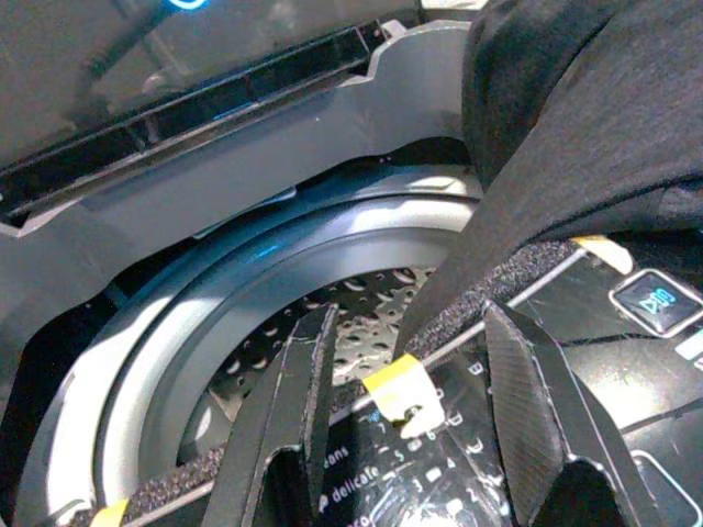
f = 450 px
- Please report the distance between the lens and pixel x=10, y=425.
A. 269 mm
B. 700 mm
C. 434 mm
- A
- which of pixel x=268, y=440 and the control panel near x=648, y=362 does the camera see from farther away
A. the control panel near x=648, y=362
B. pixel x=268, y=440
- A
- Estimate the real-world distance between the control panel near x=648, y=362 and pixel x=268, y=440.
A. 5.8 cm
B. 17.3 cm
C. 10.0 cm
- C
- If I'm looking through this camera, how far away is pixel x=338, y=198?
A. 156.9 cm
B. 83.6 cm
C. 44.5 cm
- C
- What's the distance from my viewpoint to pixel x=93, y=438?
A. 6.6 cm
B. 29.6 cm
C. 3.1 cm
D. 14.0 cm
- B
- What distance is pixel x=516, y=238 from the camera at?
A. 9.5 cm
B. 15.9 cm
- B
